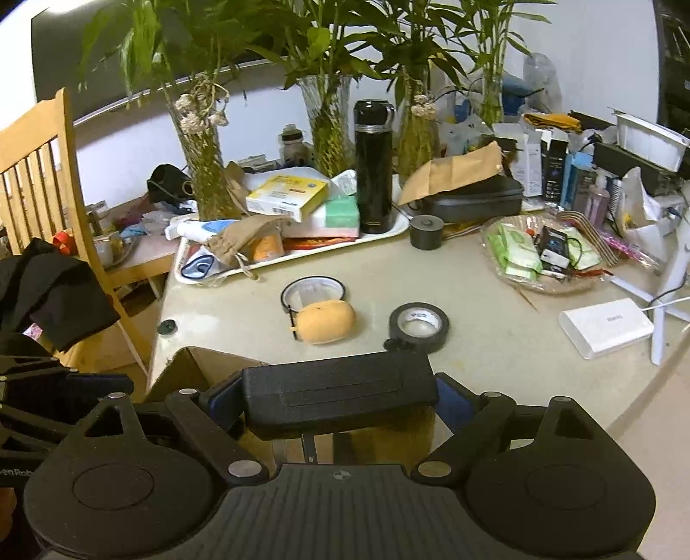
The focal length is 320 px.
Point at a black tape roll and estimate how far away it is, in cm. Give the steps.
Pixel: (420, 327)
Endpoints: (389, 322), (447, 331)
Apparent size = sqrt((447 - 389)^2 + (331 - 322)^2) = 59 px
True size: about 7.0 cm
Depth = focal length * true size / apparent size = 320 * 7.0 / 59 = 38.0 cm
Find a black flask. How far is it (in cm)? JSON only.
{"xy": [374, 115], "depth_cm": 44.4}
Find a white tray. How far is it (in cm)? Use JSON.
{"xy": [401, 224], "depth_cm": 58.3}
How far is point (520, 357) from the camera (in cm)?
33.4
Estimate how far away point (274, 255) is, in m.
0.497
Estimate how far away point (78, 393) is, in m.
0.161
